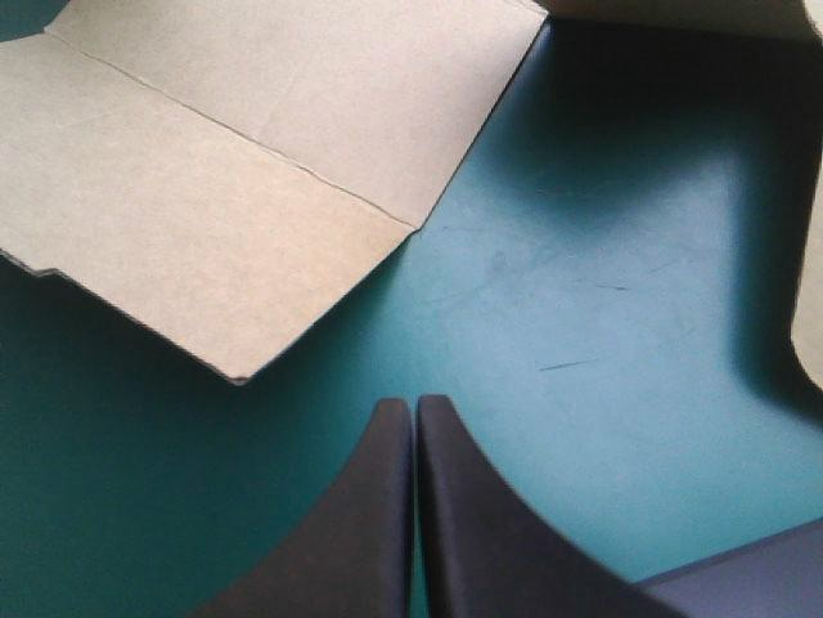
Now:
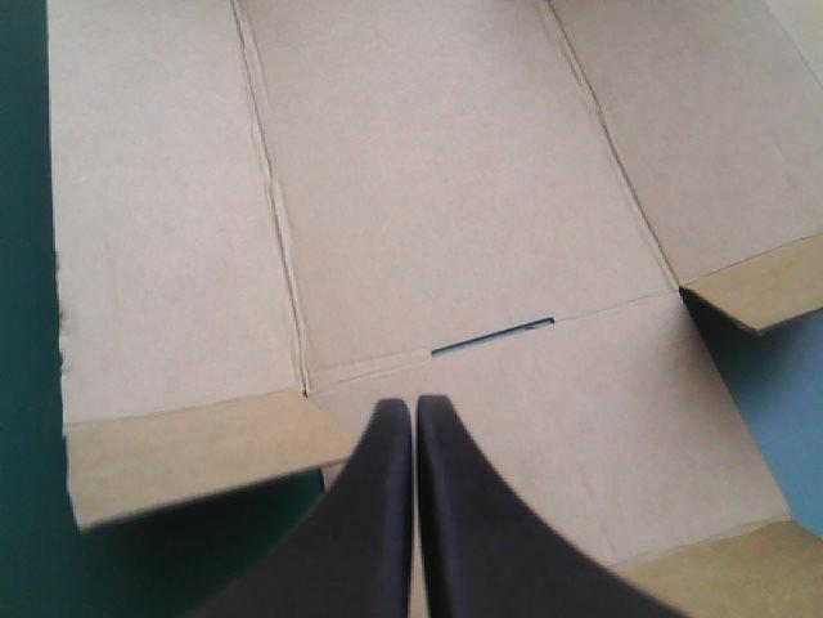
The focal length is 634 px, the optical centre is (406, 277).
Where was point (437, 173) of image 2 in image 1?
out of view
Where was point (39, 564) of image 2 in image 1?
out of view
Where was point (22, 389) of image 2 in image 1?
out of view
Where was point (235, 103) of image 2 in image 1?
out of view
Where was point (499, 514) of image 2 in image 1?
on the gripper
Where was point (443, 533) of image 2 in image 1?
on the gripper
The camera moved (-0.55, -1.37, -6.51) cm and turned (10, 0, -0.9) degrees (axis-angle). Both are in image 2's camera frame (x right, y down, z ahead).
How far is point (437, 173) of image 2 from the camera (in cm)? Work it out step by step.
In image 1: out of view, so can't triangulate
Estimated depth ≈ 33.6 cm
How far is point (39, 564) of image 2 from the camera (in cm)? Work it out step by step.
In image 1: out of view, so can't triangulate
Estimated depth ≈ 26.7 cm
